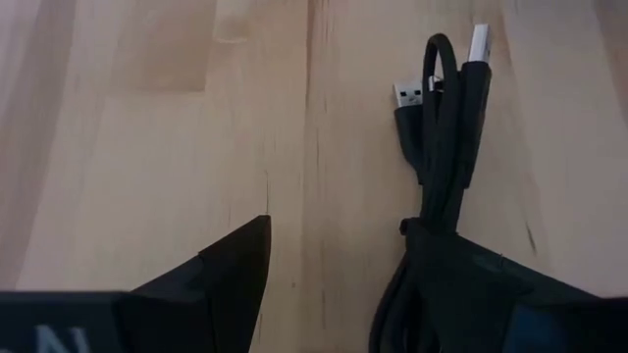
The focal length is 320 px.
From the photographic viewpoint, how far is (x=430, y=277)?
0.295 feet

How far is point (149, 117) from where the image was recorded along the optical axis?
0.442ft

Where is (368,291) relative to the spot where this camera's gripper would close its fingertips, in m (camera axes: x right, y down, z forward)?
(0.008, 0.021, 0.003)

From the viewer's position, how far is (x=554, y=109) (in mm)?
129

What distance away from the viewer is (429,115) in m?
0.119

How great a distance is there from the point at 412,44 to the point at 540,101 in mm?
58

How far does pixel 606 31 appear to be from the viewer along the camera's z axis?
0.455ft

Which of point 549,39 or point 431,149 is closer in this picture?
point 431,149

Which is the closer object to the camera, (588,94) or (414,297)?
(414,297)

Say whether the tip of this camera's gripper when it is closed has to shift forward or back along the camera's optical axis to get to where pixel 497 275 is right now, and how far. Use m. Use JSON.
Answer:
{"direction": "back", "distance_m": 0.043}

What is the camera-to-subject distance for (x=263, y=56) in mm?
141

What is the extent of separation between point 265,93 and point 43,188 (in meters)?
0.098

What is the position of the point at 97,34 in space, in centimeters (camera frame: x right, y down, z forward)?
(-10.3, -6.8, 14.8)

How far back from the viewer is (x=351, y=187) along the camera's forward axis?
12.3 centimetres

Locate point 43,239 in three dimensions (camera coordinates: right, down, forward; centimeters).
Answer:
(-10.5, 2.3, 12.1)

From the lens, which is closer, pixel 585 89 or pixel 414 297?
pixel 414 297

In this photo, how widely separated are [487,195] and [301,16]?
0.112m

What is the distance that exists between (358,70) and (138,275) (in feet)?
0.393

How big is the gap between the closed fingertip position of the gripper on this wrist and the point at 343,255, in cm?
1.1

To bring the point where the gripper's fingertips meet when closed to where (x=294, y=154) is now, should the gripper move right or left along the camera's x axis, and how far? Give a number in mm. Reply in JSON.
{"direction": "left", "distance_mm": 19}

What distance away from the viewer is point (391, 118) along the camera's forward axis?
131mm

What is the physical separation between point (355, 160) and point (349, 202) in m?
0.017

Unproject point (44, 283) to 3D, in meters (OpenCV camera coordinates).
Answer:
(-0.101, 0.039, 0.117)

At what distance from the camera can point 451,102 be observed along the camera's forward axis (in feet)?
0.348

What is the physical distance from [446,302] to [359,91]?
0.290ft
